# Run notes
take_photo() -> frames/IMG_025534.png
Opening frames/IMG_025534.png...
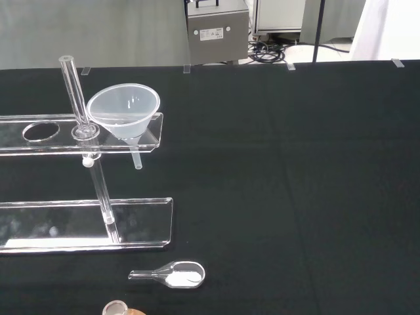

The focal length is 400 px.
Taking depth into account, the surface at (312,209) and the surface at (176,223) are 22.7 centimeters apart.
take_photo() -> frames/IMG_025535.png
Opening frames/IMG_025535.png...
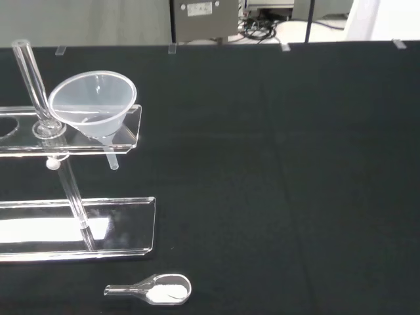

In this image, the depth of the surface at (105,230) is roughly 57.2 centimeters.
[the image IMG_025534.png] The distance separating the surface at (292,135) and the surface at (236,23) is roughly 129.3 centimeters.
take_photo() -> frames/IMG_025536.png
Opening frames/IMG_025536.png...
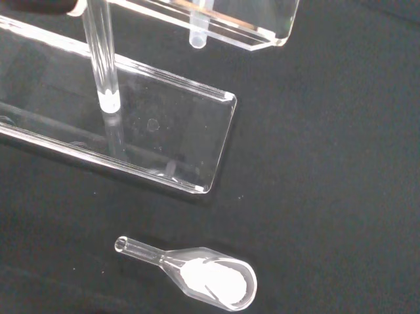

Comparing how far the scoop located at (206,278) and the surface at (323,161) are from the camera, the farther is the surface at (323,161).
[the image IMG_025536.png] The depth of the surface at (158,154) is 33.0 centimeters.
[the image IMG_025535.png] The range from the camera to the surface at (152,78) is 86.5 centimeters.
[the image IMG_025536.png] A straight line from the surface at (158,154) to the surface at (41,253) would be 11.3 centimeters long.
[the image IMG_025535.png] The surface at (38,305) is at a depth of 49.2 centimeters.
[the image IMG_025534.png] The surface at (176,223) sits 64.8 centimeters from the camera.
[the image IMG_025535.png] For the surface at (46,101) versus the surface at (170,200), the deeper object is the surface at (170,200).
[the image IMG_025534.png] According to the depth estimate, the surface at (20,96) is 94.4 centimeters from the camera.
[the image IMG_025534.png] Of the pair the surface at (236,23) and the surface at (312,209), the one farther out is the surface at (236,23).
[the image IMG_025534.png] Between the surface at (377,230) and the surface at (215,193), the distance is 26.7 centimeters.
